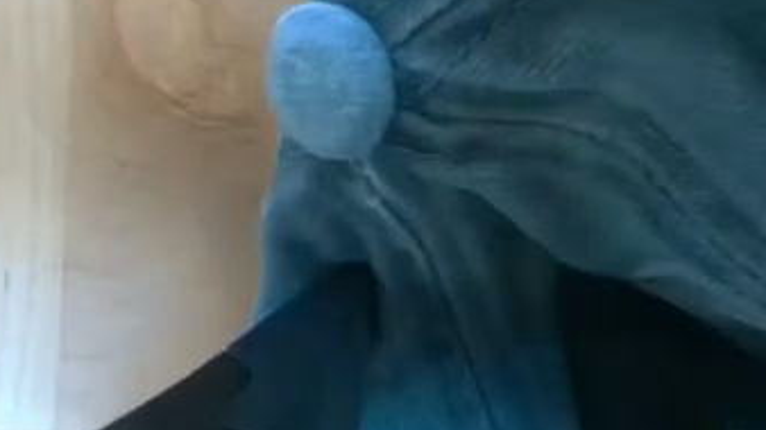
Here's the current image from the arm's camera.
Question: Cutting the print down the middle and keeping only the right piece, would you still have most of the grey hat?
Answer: Yes

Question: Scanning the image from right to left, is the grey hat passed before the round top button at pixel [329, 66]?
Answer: Yes

